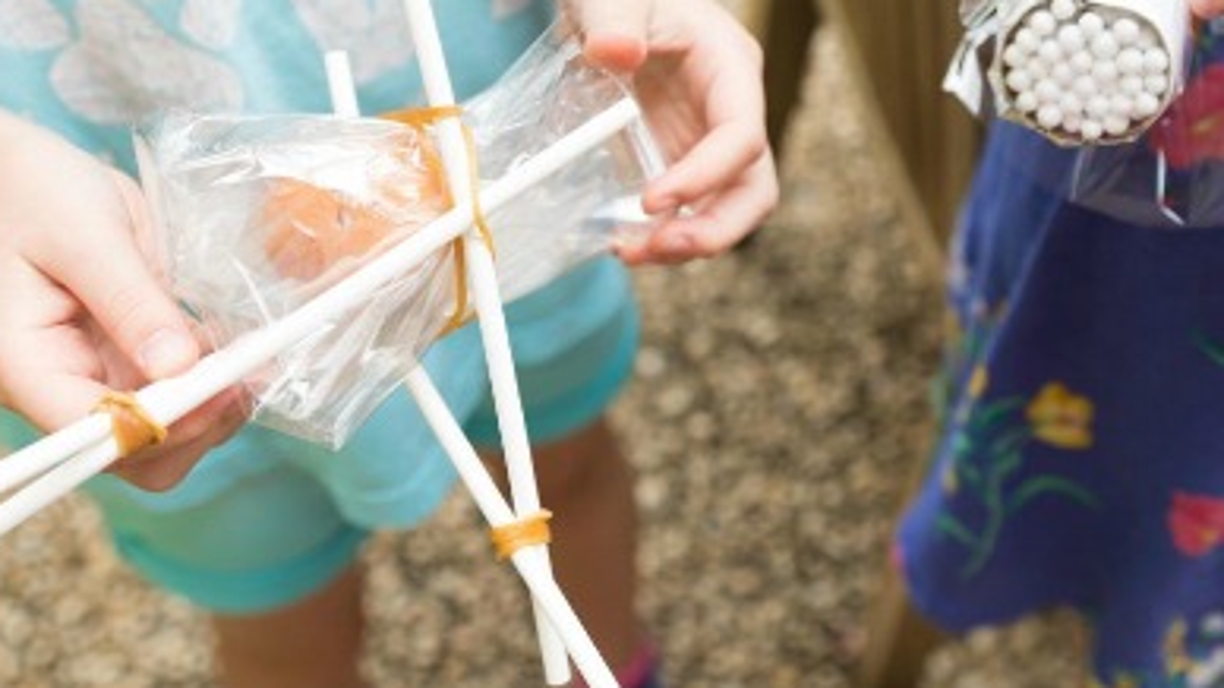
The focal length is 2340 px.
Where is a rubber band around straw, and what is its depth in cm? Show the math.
Location: (477, 209)
Edges: (433, 108), (468, 317)
Apparent span = √((468 - 433)² + (317 - 108)²) = 212 px
True span ≈ 5.0 cm
Depth = focal length · true span / apparent span = 2340 · 5.0 / 212 = 55.2 cm
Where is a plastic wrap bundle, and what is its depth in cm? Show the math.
Location: (361, 206)
Edges: (171, 282), (645, 143)
Apparent span = √((645 - 171)² + (282 - 143)²) = 494 px
True span ≈ 11.6 cm
Depth = focal length · true span / apparent span = 2340 · 11.6 / 494 = 54.9 cm
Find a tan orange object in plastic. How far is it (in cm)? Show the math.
Location: (345, 219)
Edges: (266, 244), (443, 187)
Apparent span = √((443 - 266)² + (244 - 187)²) = 186 px
True span ≈ 4.3 cm
Depth = focal length · true span / apparent span = 2340 · 4.3 / 186 = 54.1 cm
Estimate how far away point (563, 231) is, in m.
0.595
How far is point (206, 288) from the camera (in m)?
0.542
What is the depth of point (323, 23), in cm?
64.3
